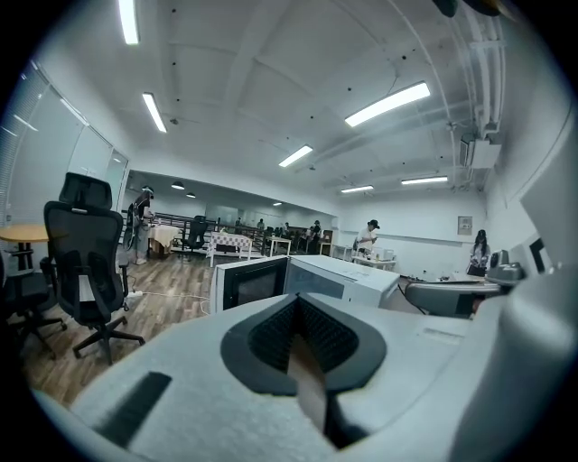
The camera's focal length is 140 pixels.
1. Which sits closer to the camera, the surface at 231,238 or the surface at 270,170, in this frame? Answer in a sentence.
In this photo, of the surface at 231,238 and the surface at 270,170, the one closer to the camera is the surface at 231,238.
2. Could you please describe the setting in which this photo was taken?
It was taken in a large indoor workspace with a wood-look floor, white walls and several people in the background.
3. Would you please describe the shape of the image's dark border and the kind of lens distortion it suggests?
Rounded dark corners, wide-angle fisheye distortion
4. Kindly provide the distance between the surface at 186,169 and the spot at pixel 251,281. Answer in a sentence.
The 3D distance between the surface at 186,169 and the spot at pixel 251,281 comes to 14.0 ft.
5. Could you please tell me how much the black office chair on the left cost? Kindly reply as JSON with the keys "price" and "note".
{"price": null, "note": "The price can't be told from the photo."}
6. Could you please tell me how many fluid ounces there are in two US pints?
There are 32 US fluid ounces in two US pints.
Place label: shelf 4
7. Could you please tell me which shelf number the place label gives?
Shelf 4
